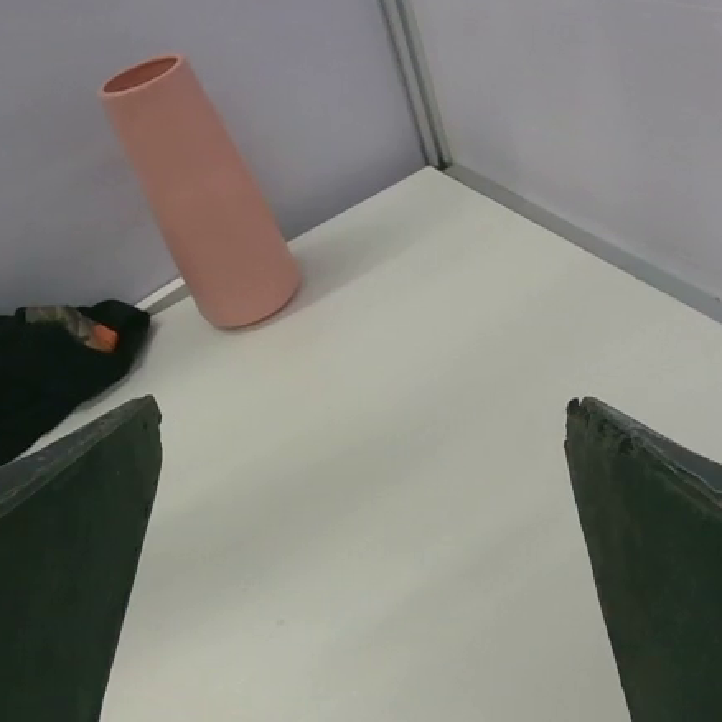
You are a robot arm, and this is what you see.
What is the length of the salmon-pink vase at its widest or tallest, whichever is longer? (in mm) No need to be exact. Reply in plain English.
Based on the photo, the length of the salmon-pink vase is estimated at 280 mm.
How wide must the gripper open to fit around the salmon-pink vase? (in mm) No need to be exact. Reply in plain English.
The real width of the salmon-pink vase is roughly 102 mm.
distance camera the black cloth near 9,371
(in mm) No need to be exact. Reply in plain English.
The image puts the black cloth near 9,371 at a depth of 753 mm.
